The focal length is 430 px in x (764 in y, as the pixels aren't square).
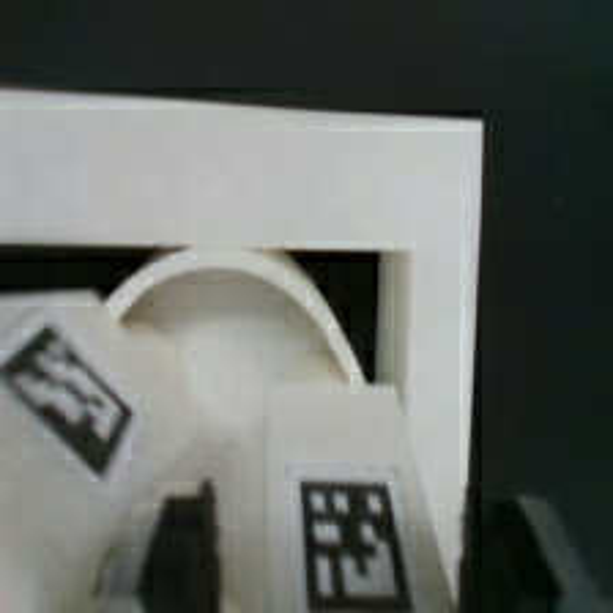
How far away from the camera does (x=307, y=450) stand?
9.6cm

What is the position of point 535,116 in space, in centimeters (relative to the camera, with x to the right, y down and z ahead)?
(7.8, -3.6, 15.0)

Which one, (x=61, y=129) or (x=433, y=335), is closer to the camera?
(x=61, y=129)

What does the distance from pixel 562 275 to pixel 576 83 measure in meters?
0.04

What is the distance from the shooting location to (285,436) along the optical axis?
98 millimetres

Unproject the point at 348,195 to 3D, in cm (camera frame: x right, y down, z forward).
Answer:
(1.0, -1.6, 11.4)

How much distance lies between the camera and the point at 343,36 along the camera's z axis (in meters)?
0.14

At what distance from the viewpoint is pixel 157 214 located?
0.353 feet

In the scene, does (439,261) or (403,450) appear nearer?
(403,450)

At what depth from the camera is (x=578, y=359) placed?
16.3cm

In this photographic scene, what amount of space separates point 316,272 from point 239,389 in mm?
42

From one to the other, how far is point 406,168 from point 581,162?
0.265ft

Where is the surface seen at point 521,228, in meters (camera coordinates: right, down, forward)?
(0.075, -0.015, 0.154)

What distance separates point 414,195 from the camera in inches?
4.63

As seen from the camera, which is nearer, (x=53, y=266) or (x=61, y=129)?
(x=61, y=129)

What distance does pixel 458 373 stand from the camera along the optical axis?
12.6 cm

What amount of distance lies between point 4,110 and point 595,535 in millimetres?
212

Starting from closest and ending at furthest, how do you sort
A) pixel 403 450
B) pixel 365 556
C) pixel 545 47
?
pixel 365 556 → pixel 403 450 → pixel 545 47

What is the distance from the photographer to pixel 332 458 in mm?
95

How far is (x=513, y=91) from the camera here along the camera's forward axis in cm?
14.8

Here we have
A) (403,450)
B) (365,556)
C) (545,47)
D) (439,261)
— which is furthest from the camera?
(545,47)

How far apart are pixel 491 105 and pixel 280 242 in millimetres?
83
